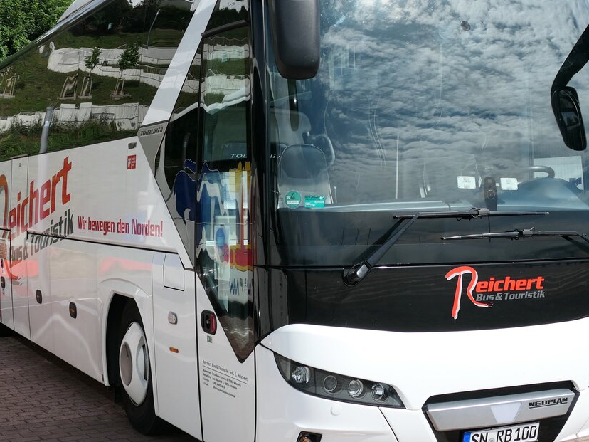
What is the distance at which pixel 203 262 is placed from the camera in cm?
541

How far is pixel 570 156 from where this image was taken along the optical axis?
17.2 feet

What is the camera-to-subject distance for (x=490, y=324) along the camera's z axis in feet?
16.0

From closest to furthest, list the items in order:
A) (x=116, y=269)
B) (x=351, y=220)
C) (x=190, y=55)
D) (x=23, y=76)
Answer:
(x=351, y=220) → (x=190, y=55) → (x=116, y=269) → (x=23, y=76)

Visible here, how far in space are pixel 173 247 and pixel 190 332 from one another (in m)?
0.60

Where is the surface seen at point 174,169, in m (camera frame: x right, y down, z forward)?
(-0.78, -0.33, 5.87)

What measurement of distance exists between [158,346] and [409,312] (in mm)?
2179

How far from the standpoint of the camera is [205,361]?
5.42 meters

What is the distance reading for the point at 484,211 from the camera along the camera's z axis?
16.0 ft

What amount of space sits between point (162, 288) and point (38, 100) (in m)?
4.45

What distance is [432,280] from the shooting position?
474 centimetres

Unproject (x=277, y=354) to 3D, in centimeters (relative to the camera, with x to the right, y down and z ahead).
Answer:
(-8, 68, 464)

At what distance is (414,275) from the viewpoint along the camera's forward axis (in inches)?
185

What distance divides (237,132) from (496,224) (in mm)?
1508

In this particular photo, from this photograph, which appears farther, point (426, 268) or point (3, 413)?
point (3, 413)

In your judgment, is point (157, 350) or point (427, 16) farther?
point (157, 350)

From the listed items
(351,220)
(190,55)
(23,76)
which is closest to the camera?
(351,220)

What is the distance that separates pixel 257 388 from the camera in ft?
15.6

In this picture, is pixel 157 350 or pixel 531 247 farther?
pixel 157 350

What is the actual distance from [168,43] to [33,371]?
5132 millimetres

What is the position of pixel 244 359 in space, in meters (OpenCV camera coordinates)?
(-0.27, 0.75, 4.90)

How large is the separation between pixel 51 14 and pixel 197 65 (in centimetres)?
5150

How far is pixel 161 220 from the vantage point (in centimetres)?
607
